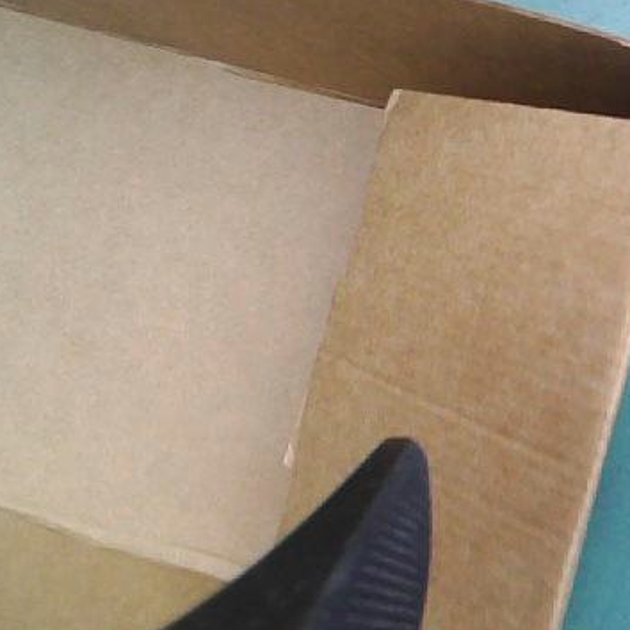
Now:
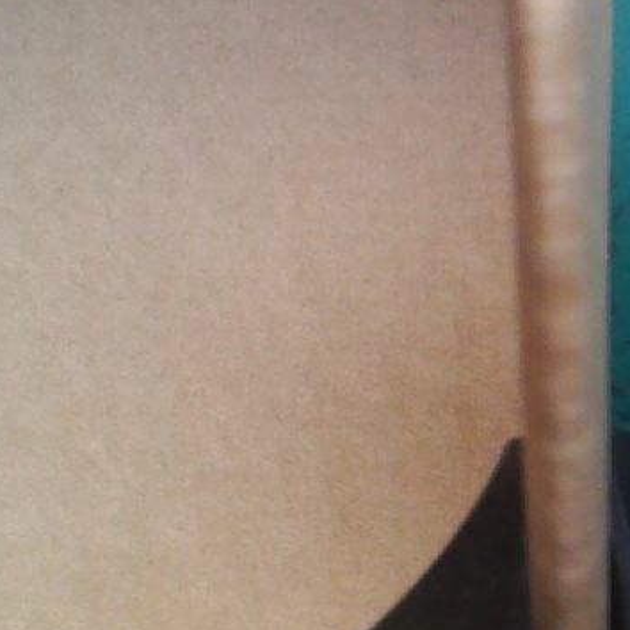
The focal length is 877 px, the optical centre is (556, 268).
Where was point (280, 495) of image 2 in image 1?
out of view
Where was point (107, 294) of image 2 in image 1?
out of view
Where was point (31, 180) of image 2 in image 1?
out of view
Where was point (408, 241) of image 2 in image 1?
out of view
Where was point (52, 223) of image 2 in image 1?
out of view
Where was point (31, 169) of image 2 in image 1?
out of view
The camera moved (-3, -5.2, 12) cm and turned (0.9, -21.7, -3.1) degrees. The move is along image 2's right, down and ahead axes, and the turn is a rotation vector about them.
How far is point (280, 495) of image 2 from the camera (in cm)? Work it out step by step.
Same point in image 1: out of view, so can't triangulate
Depth by eye ≈ 18.0 cm
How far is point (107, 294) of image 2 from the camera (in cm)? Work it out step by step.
Same point in image 1: out of view, so can't triangulate
Depth by eye ≈ 17.3 cm
